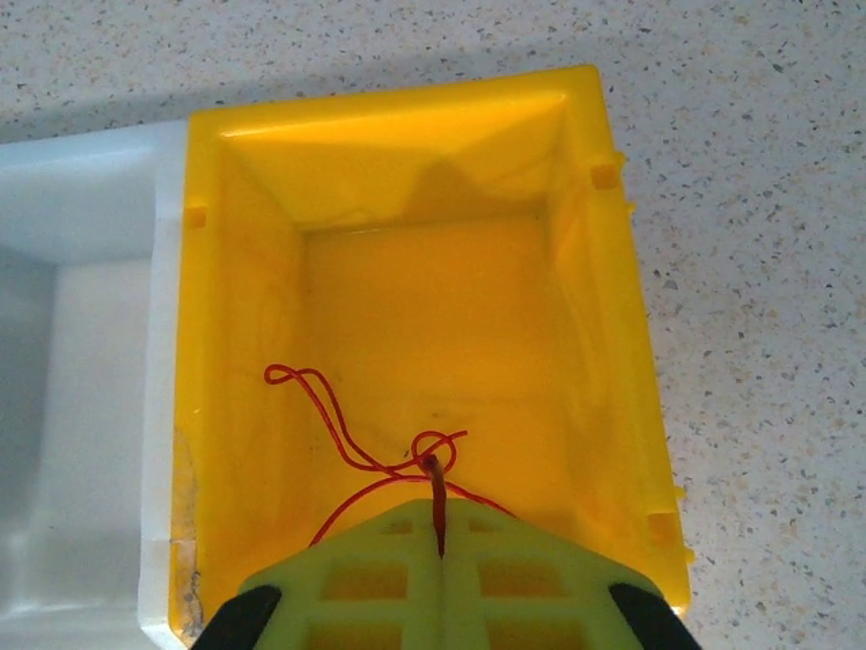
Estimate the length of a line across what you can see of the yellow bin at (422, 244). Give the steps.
Real size ≈ 12.0 cm
Edge pixels: (178, 365), (646, 336)
Apparent size = sqrt((646 - 178)^2 + (365 - 336)^2) = 469 px
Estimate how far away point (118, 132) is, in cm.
16.1
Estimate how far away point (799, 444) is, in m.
0.19
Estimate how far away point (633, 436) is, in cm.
12.6
